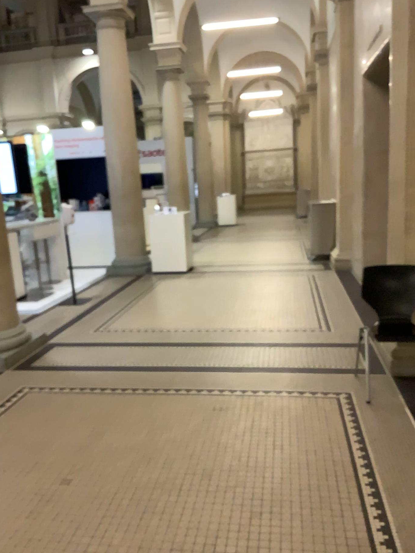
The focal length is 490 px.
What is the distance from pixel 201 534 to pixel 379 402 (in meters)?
1.60

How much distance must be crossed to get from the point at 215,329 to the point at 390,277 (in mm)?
1886

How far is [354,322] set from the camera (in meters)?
4.83

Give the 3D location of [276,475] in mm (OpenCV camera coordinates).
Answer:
(347, 997, 2461)

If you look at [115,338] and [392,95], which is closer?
[392,95]

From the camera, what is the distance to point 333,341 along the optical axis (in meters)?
4.34

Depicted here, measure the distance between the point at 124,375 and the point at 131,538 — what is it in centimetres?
185

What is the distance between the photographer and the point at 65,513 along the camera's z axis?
225 centimetres

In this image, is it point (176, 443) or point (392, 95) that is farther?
point (392, 95)

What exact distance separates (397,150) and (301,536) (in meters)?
2.88

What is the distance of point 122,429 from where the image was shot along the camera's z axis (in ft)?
9.85

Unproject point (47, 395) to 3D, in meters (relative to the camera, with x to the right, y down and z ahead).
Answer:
(-1.16, 0.86, 3.54)

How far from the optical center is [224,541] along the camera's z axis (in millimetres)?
2040

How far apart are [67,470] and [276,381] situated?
5.31 feet

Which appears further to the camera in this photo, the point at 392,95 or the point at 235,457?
the point at 392,95

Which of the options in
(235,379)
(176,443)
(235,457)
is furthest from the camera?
(235,379)

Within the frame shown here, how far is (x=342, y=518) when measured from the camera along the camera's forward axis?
2136 millimetres

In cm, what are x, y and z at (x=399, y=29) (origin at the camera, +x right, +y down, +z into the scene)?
(135, -173, 344)

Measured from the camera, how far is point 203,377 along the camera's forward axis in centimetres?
374

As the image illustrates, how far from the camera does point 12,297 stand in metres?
4.77

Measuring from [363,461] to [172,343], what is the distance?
236 cm

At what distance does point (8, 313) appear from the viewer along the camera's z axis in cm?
447

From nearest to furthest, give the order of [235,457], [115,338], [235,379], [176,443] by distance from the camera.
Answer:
1. [235,457]
2. [176,443]
3. [235,379]
4. [115,338]
